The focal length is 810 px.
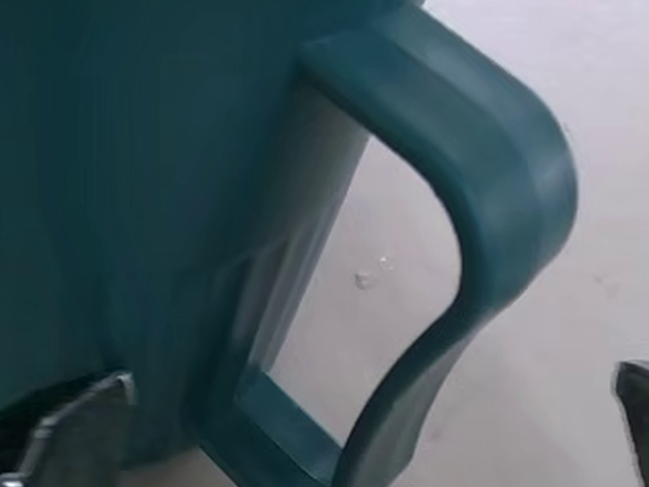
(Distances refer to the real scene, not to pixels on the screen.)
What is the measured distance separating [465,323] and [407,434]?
0.094ft

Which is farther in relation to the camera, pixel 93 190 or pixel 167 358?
pixel 167 358

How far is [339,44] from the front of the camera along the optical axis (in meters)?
0.08

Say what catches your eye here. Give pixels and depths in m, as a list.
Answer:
- upright teal-blue ceramic mug [50,122]: 0.073 m

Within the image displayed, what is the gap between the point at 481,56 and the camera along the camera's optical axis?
0.09m

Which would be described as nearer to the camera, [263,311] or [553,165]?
[553,165]

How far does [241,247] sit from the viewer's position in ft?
0.32

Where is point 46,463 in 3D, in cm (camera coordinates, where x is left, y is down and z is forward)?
(2.5, 2.0, 7.1)

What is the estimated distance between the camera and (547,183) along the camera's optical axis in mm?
81

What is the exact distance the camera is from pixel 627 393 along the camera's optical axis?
98mm

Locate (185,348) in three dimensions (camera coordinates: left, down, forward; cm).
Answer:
(1.8, 1.4, 10.7)

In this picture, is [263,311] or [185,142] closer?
[185,142]

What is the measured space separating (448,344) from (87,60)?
0.04 meters

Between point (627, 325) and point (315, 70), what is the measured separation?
131mm

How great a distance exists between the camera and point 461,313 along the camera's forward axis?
81mm

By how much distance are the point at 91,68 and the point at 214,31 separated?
0.44 inches

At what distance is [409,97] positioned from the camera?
0.08m

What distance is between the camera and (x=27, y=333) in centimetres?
9.7
